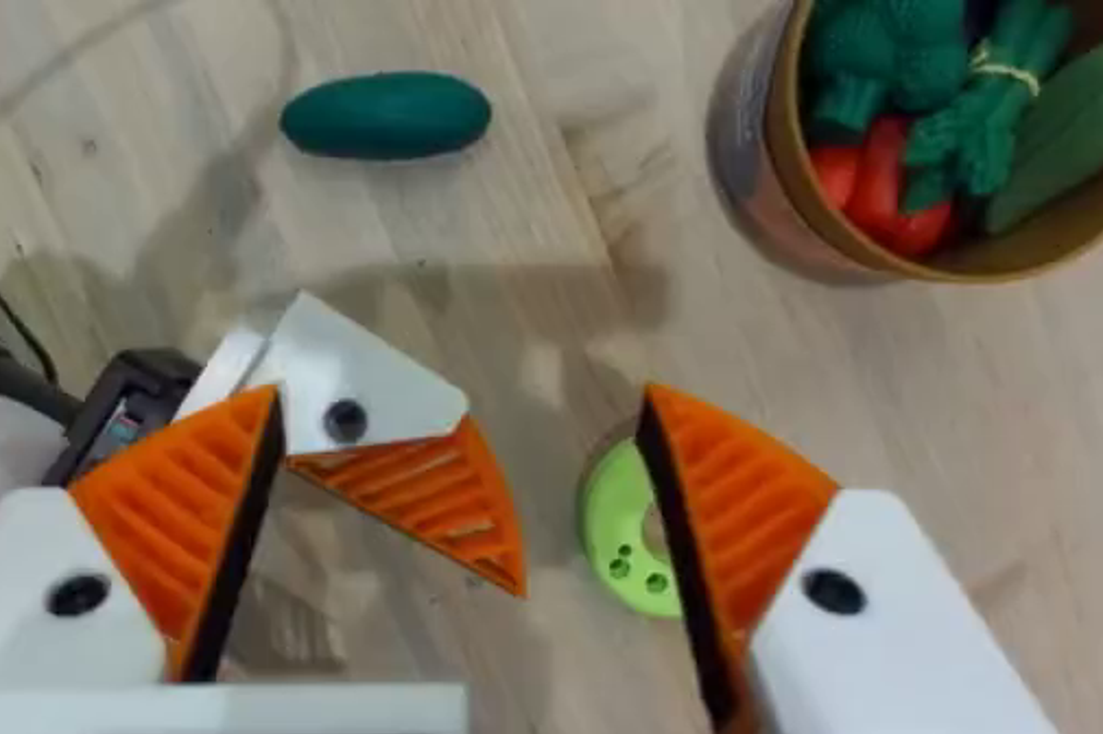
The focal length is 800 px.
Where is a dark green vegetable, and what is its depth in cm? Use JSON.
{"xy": [381, 114], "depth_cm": 33.2}
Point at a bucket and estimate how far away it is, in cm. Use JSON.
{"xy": [776, 186], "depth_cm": 29.9}
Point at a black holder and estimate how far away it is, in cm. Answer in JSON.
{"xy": [132, 403], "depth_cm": 18.7}
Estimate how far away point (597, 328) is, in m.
0.372
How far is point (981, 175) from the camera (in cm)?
27.0
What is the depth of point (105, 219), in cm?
36.1
